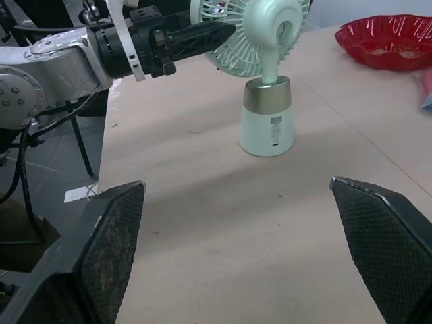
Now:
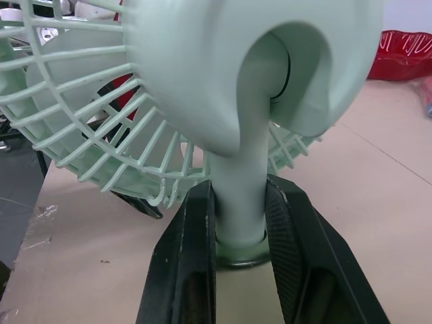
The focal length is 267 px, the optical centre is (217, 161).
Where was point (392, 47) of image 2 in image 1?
[404, 32]
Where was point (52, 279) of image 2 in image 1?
hidden
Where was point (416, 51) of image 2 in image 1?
[427, 37]
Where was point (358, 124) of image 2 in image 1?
[357, 117]
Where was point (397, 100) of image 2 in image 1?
[397, 92]
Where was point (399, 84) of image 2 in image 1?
[404, 73]
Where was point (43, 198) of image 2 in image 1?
[104, 181]
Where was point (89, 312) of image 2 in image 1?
[153, 263]
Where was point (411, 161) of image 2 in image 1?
[396, 154]
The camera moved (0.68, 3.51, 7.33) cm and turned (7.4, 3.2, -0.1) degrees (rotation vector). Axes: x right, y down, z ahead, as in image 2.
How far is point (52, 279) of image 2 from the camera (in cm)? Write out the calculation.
Same point in image 1: hidden, so can't triangulate
Depth ≈ 20.3 cm
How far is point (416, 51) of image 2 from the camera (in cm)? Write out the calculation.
Same point in image 1: (427, 37)
Lens distortion: small
With the camera's turn undone = (427, 37) rotated by (-7.4, -3.2, 0.1) degrees = (395, 81)
Shift in y = 81 − 51 = 30 px
Pixels from centre = 81 − 161 = -80 px
Depth = (focal length × move down − pixels from centre × move ahead) ÷ shift = (267 × 3.51 − (-80) × 7.33) ÷ 30 = (937.17 − (-586.4)) ÷ 30 = 1523.57 ÷ 30 = 50.8 cm
